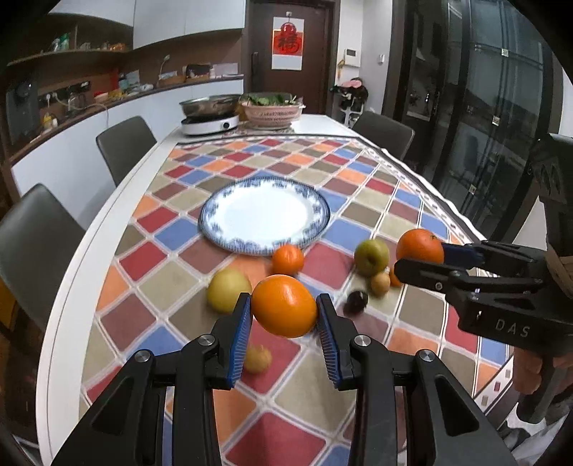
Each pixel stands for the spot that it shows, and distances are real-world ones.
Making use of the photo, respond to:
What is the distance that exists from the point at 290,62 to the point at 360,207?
2.334 metres

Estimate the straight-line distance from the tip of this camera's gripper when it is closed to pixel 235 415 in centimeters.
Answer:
13.3

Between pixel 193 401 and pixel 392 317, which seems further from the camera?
pixel 392 317

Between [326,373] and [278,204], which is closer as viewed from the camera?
[326,373]

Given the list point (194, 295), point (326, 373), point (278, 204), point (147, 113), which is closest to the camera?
point (326, 373)

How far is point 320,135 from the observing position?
783mm

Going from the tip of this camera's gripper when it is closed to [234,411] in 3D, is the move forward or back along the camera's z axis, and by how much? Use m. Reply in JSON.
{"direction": "forward", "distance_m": 0.027}

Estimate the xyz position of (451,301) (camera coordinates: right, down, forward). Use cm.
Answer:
(9.7, 3.3, 9.7)

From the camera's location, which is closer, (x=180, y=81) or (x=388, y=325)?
(x=388, y=325)

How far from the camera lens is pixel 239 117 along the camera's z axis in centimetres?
82.1

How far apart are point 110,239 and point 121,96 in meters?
1.859

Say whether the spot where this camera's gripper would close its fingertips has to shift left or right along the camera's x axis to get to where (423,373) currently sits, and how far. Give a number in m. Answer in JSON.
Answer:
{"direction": "right", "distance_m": 0.048}

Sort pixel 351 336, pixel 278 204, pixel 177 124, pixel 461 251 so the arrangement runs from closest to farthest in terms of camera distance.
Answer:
pixel 351 336 → pixel 461 251 → pixel 278 204 → pixel 177 124

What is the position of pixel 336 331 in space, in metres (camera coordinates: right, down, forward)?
(0.022, 0.037, 0.087)

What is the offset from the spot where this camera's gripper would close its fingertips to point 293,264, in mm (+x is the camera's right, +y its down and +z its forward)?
(12, -10, 130)

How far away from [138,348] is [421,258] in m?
0.289

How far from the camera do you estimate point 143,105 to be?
1299 mm

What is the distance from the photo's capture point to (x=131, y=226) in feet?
1.126

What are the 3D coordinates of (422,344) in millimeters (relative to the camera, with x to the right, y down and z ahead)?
(165, 120, 205)

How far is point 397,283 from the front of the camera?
26.3cm

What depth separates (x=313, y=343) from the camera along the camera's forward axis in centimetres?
21.4

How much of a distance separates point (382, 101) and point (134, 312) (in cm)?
224.7

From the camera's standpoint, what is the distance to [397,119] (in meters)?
1.631

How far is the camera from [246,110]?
76.0 centimetres

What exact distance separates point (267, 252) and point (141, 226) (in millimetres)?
250

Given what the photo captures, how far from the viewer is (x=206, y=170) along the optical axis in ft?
1.679

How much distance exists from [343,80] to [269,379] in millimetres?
2619
